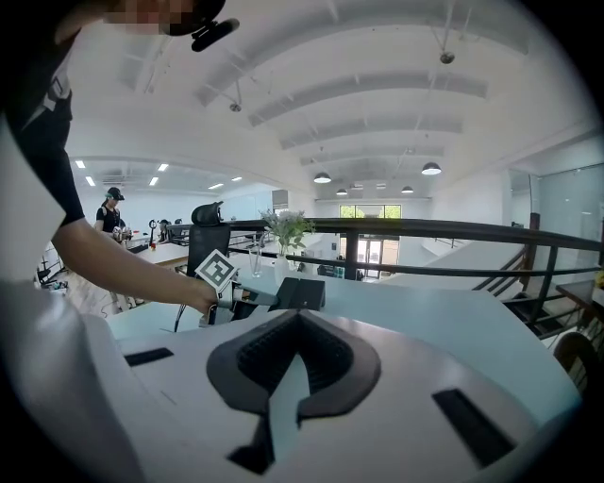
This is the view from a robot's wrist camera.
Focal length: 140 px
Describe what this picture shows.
A wide-angle view from a gripper shows a person's arm reaching over a pale table with a vase of greenery, in a bright white room with a curved ceiling, dark railings and another person working in the background.
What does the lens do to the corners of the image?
It leaves them dark.
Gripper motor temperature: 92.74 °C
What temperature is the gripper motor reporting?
92.74 °C
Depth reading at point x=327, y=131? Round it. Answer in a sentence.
In this image, the depth of point x=327, y=131 is roughly 3.7 m.
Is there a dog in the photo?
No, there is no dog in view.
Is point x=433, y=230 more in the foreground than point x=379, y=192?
yes
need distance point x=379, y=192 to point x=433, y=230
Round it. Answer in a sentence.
The actual distance between point x=379, y=192 and point x=433, y=230 is close to 6.7 m.
